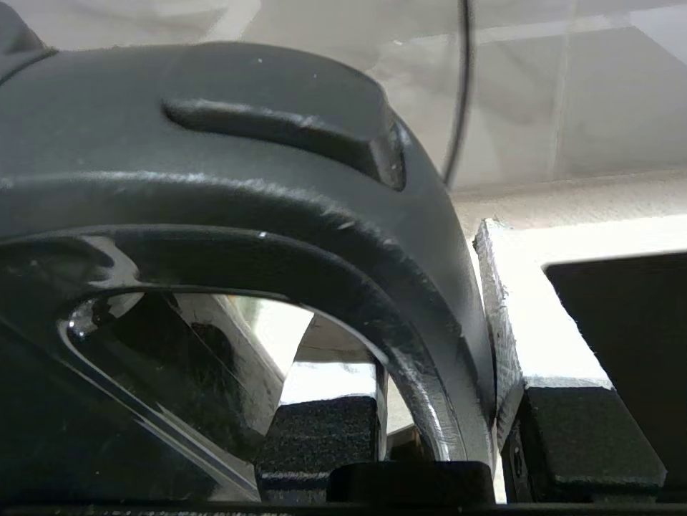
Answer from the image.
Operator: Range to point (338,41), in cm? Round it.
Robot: 37 centimetres
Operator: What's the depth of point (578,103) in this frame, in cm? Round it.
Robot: 38 centimetres
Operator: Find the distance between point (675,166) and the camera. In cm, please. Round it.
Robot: 41 centimetres
